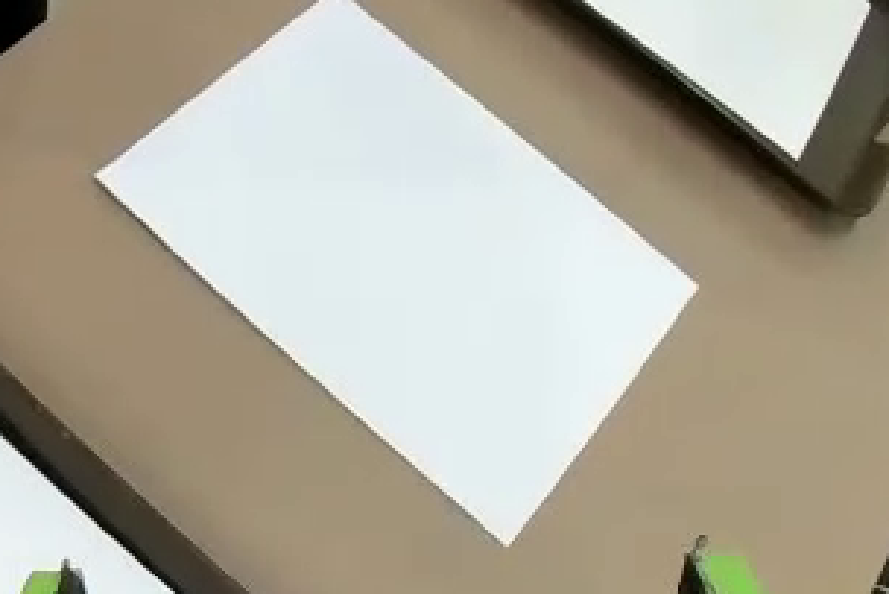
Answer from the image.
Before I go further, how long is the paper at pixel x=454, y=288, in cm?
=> 29.3 centimeters
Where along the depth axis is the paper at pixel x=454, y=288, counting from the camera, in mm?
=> 586 millimeters
